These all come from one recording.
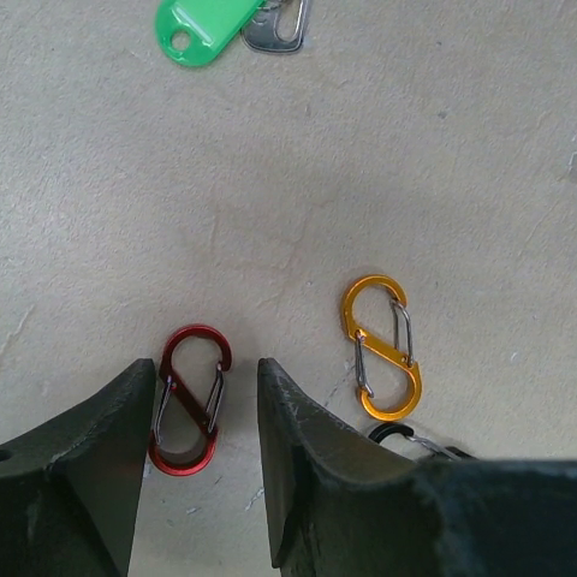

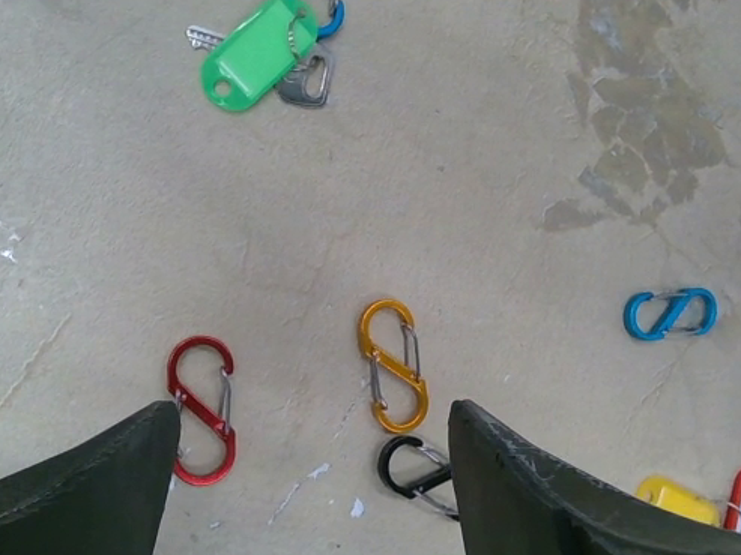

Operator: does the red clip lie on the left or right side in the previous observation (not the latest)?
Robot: Left.
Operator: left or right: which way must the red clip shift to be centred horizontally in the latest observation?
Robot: Right.
